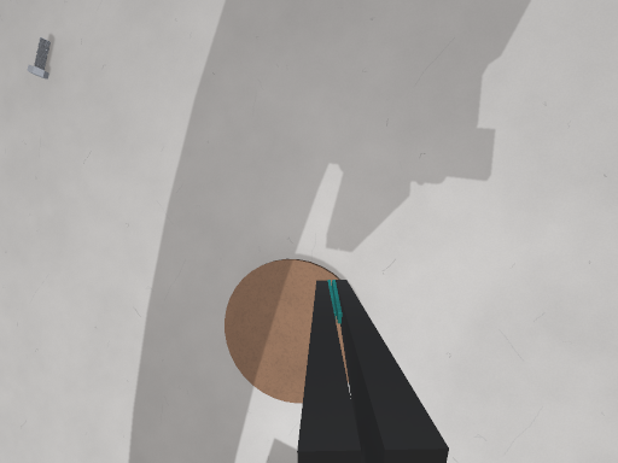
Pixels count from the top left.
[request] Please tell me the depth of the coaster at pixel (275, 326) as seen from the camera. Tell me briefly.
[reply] Looks like 164 millimeters.
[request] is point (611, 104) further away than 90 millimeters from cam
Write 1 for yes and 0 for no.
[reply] 1
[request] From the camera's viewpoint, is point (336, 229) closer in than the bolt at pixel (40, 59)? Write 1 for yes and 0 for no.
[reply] 1
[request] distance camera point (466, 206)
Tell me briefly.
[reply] 143 millimeters, roughly.
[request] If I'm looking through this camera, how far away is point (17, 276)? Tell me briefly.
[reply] Around 210 millimeters.
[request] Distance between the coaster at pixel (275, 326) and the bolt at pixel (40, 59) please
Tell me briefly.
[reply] I'd say 256 millimeters.
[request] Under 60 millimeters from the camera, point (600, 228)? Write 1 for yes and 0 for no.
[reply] 0
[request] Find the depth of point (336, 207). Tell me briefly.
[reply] 157 millimeters.
